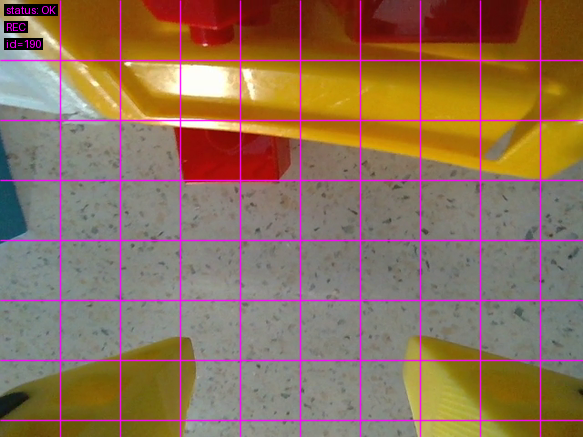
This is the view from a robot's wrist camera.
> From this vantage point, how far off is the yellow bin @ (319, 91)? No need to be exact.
8 cm.
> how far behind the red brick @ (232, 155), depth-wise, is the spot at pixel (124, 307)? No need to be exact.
7 cm.
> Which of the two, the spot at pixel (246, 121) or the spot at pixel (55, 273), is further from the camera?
The spot at pixel (55, 273).
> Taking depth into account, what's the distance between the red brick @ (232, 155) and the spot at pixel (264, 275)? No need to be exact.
6 cm.
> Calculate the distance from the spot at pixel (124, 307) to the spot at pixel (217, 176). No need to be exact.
10 cm.
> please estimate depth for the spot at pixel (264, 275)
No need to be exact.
15 cm.
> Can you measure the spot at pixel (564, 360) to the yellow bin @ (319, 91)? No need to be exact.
14 cm.
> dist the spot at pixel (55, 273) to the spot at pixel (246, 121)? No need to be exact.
15 cm.
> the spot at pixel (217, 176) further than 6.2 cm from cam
Yep.
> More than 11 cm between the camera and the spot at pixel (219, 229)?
Yep.
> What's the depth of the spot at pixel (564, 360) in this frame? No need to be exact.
14 cm.
